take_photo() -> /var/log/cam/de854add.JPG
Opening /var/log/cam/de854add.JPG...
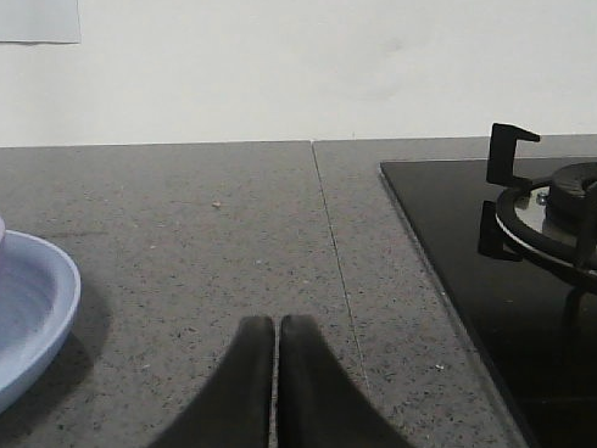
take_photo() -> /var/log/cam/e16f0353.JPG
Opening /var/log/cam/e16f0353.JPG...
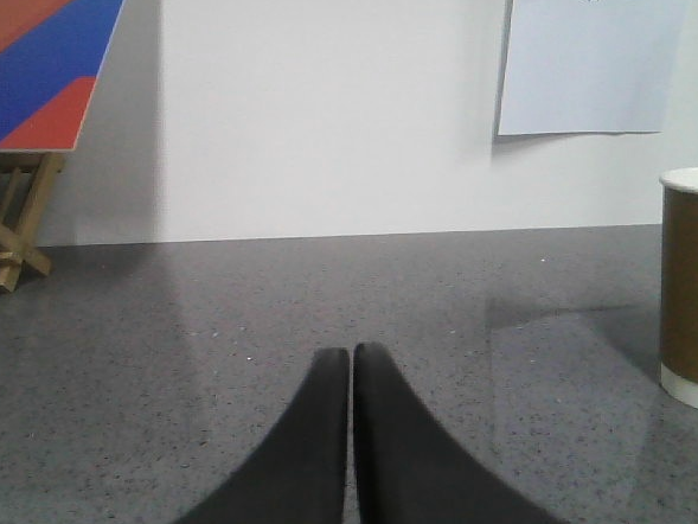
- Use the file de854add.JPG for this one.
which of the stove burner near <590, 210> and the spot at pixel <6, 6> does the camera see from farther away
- The spot at pixel <6, 6>.
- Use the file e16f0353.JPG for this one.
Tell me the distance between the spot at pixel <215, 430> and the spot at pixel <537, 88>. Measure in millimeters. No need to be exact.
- 526 mm.
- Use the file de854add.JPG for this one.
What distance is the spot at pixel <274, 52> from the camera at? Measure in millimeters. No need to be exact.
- 642 mm.
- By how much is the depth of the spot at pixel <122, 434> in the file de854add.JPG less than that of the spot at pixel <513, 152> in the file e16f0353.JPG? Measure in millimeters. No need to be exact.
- 437 mm.
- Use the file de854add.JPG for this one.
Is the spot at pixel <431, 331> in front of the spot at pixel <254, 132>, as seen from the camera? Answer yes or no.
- Yes.
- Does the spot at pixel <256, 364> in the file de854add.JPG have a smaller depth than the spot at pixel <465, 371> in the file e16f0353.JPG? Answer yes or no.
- Yes.
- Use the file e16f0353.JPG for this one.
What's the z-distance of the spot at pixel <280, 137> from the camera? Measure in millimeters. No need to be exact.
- 676 mm.
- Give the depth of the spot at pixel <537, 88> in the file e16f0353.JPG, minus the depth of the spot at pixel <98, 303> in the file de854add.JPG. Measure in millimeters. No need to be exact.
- 307 mm.
